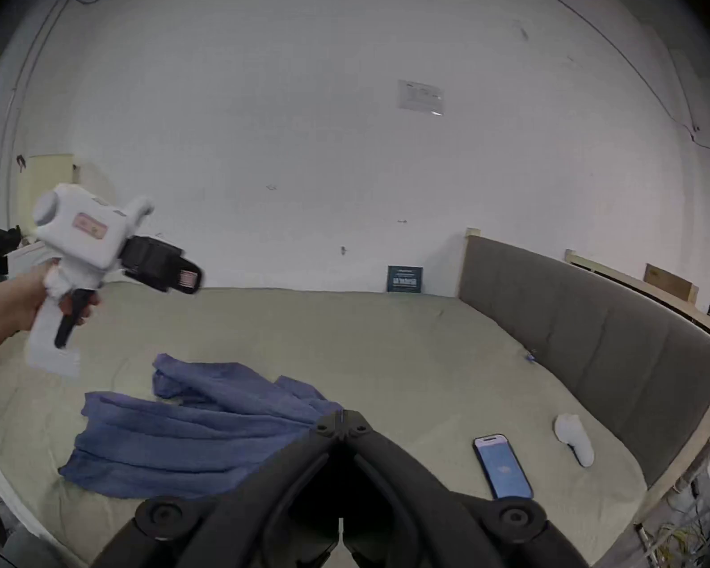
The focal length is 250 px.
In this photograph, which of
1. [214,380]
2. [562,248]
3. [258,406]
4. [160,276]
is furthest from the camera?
[562,248]

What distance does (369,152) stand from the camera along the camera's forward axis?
1067mm

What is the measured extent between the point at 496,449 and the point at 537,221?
1363 mm

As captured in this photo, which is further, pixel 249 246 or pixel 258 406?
pixel 249 246

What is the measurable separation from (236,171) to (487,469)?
1344 mm

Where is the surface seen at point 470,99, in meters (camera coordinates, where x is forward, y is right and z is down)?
(1.009, 0.598, -0.960)

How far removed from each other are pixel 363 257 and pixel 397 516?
46.12 inches

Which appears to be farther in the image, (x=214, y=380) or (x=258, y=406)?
(x=214, y=380)

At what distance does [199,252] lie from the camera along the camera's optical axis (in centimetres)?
111.2

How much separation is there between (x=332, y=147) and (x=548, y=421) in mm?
1229

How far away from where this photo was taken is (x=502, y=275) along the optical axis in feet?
2.75

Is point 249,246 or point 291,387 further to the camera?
point 249,246

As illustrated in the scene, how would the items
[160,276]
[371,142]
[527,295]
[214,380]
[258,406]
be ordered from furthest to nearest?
[371,142] → [527,295] → [214,380] → [258,406] → [160,276]

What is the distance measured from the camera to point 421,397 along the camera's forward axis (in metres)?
0.49

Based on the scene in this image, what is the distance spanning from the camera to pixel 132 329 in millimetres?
615

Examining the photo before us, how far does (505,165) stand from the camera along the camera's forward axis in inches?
44.09

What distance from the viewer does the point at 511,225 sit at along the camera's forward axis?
121.4 cm

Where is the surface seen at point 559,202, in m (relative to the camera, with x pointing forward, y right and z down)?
(1.189, 1.252, -0.520)

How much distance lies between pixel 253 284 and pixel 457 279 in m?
1.04

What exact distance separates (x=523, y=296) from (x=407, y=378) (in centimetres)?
48.3

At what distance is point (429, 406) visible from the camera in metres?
0.47

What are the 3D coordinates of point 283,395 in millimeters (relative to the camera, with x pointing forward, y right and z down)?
(455, -140, 219)

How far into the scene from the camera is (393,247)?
1.20 meters
